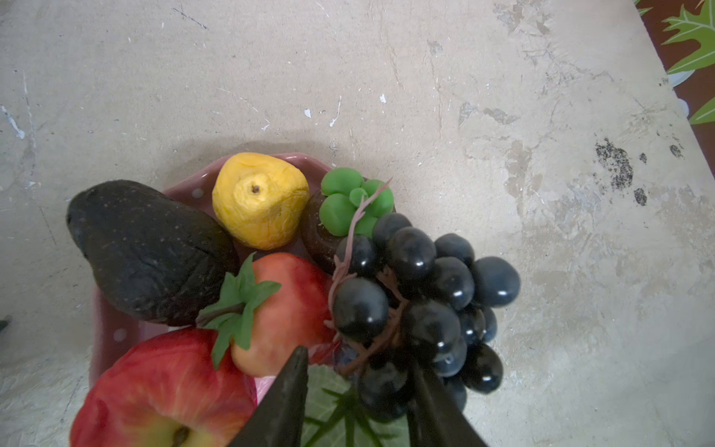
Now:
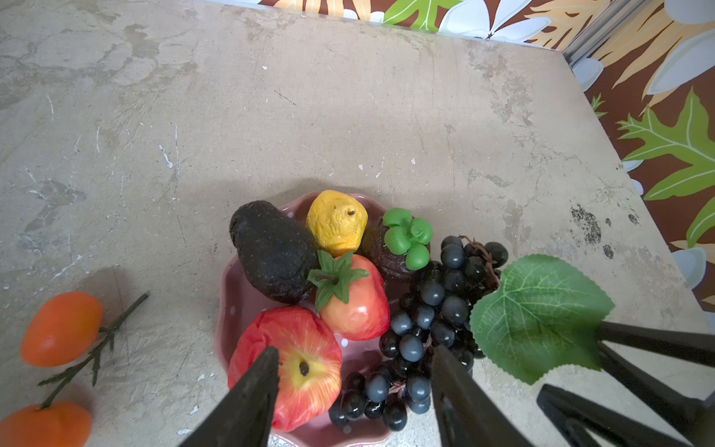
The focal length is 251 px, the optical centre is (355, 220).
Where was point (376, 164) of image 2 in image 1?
[330, 106]
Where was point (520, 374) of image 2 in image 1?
moved
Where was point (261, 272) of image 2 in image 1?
[119, 294]
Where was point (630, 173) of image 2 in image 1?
[677, 90]
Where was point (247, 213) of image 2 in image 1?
[84, 204]
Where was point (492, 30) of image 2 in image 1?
out of view
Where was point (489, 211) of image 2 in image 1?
[486, 158]
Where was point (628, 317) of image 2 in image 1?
[659, 277]
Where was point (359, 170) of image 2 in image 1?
[305, 118]
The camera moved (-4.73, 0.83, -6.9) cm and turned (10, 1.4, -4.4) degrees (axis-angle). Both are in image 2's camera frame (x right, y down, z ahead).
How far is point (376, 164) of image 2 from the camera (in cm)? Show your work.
Match in image 1: (330, 106)
Lens distortion: small, but non-square pixels can throw off triangulation
Depth: about 30.1 cm
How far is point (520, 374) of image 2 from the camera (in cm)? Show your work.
Match in image 1: it moved, so can't triangulate
Depth: about 15.9 cm
